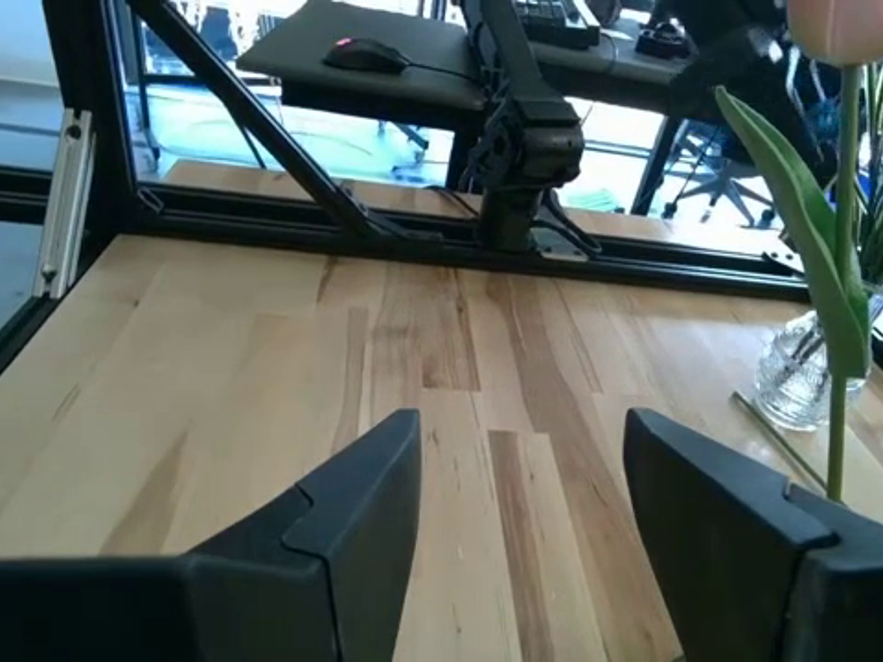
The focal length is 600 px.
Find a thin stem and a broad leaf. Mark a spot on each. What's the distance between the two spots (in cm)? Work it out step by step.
Thin stem: at (837, 383), depth ≈ 19.3 cm
Broad leaf: at (804, 210), depth ≈ 17.4 cm
Difference in the image plane ≈ 5.6 cm
Depth difference = 19.3 - 17.4 = 1.9 cm
Straight-line distance = √(difference in the image plane² + depth difference²) = √(5.6² + 1.9²) = 5.9 cm
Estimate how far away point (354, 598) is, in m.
0.066
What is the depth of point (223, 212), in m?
0.582
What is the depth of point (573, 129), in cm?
53.2
